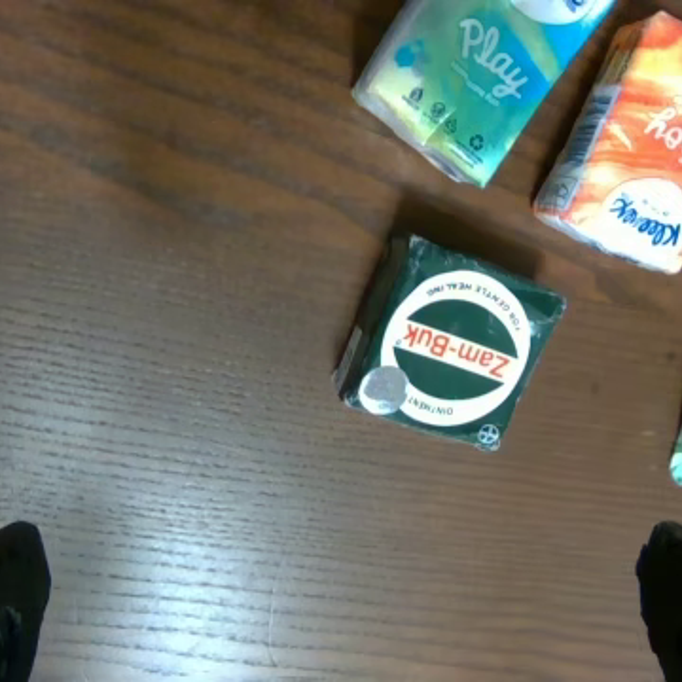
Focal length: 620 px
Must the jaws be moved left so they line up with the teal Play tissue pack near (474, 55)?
no

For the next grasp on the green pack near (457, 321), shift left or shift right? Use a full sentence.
Horizontally, the green pack near (457, 321) is offset from the gripper to the right.

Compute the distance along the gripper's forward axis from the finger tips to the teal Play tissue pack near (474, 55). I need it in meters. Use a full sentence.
The forward offset of the teal Play tissue pack near (474, 55) from the gripper's fingertips along the gripper's axis is 0.129 meters.

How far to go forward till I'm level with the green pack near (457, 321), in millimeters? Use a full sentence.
Looking down the gripper's axis, the fingertips are behind the green pack near (457, 321) by 117 millimeters.

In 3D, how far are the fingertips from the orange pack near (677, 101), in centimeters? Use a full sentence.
Measured from the fingertips, the orange pack near (677, 101) is 19.3 centimeters away.

